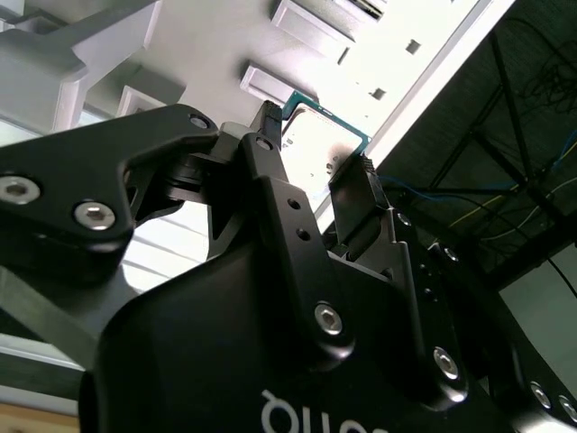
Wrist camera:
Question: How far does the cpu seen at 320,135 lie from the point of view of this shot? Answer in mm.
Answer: 156

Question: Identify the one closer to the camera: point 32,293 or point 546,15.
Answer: point 32,293

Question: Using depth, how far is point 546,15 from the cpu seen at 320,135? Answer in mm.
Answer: 1209

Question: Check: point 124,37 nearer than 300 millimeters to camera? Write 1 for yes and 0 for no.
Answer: 1

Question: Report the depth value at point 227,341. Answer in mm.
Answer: 64

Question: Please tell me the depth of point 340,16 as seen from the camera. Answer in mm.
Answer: 238

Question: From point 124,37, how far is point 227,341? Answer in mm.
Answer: 193

